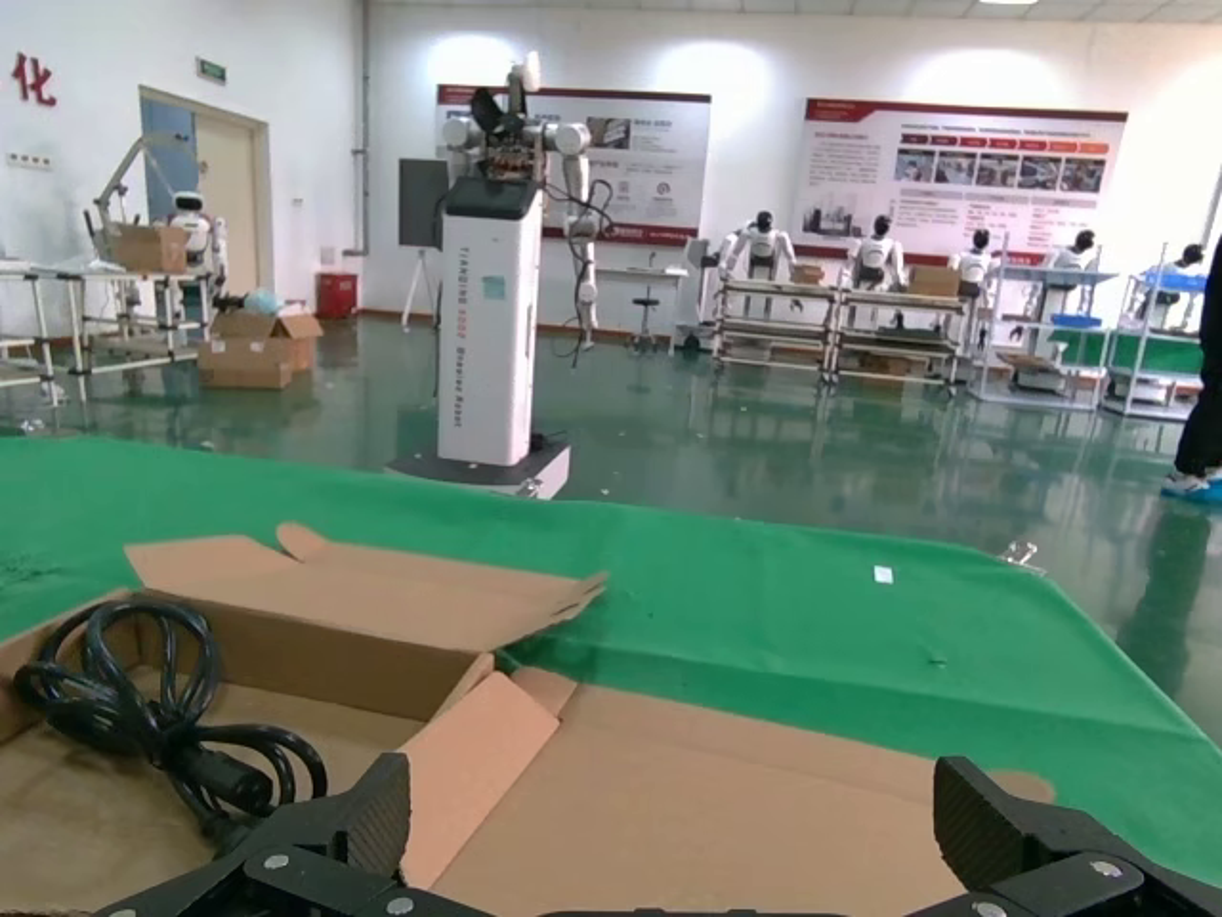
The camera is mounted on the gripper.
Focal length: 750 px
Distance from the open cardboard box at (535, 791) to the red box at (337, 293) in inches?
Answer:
283.4 inches
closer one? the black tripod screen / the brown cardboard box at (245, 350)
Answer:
the brown cardboard box
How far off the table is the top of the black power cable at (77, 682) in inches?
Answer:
2.6 inches
